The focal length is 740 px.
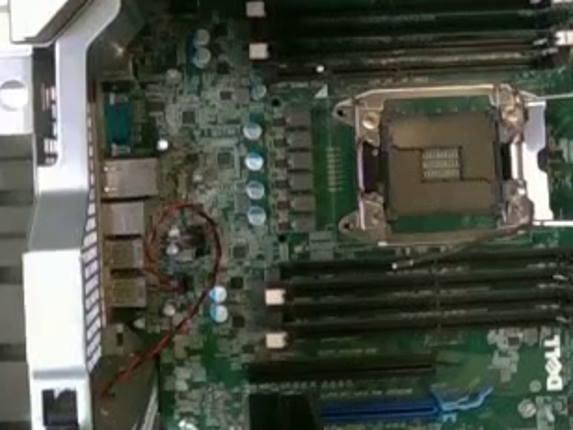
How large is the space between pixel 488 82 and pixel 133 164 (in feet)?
0.591

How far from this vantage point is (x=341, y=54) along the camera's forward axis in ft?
1.182

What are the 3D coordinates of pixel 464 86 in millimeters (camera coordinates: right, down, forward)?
(88, -64, 369)

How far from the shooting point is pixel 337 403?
37.2cm

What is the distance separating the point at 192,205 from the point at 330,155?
7.2 cm

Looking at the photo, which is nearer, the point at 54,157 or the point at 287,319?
the point at 54,157

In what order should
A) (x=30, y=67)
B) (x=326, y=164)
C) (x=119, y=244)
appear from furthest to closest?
(x=326, y=164), (x=119, y=244), (x=30, y=67)

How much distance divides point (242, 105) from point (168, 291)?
98mm

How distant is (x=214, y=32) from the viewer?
0.356m

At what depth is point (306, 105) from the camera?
36.3 cm

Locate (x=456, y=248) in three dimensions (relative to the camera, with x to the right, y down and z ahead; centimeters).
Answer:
(8.3, 1.6, 37.3)

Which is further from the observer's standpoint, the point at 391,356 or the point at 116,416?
the point at 391,356

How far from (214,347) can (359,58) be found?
0.159 meters

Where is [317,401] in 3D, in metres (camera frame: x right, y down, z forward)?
(0.014, 0.090, 0.372)

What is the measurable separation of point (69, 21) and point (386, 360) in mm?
232

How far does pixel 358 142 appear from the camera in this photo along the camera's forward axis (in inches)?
14.28

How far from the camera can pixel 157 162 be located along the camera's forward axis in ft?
1.086

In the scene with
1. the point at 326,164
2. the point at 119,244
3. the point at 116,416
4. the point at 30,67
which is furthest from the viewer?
the point at 326,164

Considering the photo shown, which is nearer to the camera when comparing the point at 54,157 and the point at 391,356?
the point at 54,157

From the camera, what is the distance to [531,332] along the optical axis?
14.94 inches

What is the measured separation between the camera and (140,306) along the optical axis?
356 mm

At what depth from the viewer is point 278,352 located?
369mm

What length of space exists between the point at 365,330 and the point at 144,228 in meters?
0.120
